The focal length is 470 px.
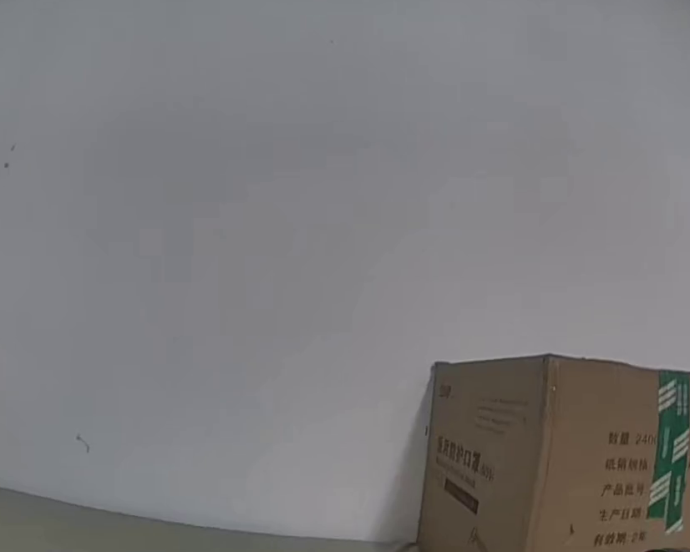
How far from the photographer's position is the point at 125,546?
83.9cm

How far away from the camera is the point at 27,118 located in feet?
4.137

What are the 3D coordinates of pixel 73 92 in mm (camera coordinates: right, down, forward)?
(-851, -605, 1295)

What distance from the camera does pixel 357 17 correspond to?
143.2 centimetres

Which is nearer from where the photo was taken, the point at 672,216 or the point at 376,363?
the point at 376,363

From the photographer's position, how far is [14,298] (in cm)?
115.2

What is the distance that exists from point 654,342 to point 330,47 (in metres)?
1.401

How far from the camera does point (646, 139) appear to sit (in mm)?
1477

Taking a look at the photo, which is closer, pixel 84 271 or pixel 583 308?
pixel 84 271

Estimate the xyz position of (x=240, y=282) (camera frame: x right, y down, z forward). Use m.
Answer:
(-0.273, 0.015, 1.230)

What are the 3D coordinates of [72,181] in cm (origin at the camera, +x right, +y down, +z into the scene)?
(-79.2, -29.5, 123.7)

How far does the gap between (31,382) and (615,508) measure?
139.9 cm

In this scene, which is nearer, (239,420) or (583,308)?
(239,420)

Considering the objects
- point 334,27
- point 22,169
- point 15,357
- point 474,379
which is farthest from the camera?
point 334,27

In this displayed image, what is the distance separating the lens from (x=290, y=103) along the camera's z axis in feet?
4.408

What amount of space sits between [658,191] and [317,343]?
4.249 feet

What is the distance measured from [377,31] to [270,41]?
0.343 meters

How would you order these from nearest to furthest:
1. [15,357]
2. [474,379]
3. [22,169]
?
[474,379] < [15,357] < [22,169]

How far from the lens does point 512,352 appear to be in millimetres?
1266

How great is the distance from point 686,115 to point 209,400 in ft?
6.637

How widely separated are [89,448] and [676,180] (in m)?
2.102

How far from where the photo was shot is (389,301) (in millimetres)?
1258

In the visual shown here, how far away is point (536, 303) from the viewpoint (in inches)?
51.25
